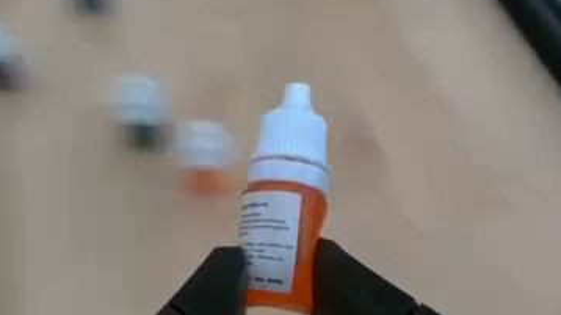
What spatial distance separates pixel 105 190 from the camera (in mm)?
241

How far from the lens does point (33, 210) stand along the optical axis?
23.2cm

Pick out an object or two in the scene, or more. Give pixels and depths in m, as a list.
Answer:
- white cap (292,138): 0.112 m

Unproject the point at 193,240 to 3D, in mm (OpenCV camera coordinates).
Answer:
(-41, 39, 232)

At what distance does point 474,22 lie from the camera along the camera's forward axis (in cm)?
31.3

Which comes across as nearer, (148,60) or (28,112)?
(28,112)

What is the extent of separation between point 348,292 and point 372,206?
0.17 metres

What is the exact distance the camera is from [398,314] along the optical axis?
0.07 metres

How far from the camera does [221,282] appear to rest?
0.08m

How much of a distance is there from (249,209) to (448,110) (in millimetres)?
203

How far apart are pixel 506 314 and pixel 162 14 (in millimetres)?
240

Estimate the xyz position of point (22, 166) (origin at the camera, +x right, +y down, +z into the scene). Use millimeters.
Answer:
(-131, 5, 244)

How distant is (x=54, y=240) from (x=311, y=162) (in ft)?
0.54

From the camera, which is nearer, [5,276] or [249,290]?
[249,290]

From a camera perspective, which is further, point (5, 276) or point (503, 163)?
point (503, 163)

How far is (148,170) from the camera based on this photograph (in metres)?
0.25

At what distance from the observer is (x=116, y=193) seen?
0.791ft

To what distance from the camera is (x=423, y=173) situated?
259mm
